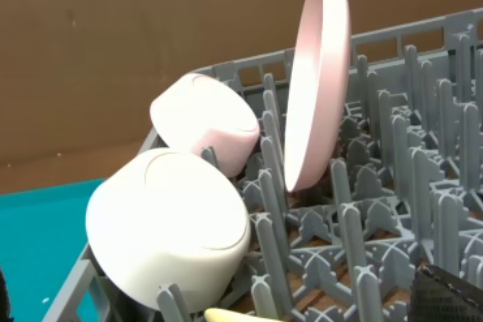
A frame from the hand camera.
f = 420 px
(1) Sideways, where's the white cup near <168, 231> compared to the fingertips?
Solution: 0.024 m left
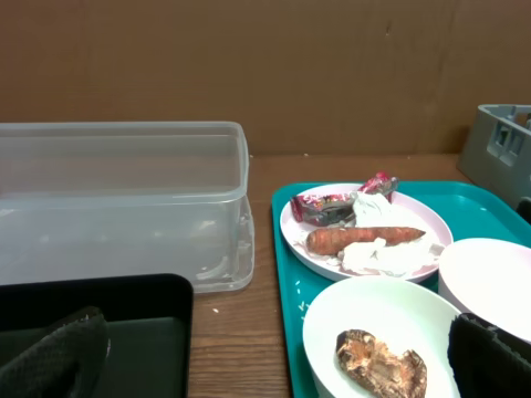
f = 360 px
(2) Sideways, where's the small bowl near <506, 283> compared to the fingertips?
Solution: 0.204 m right
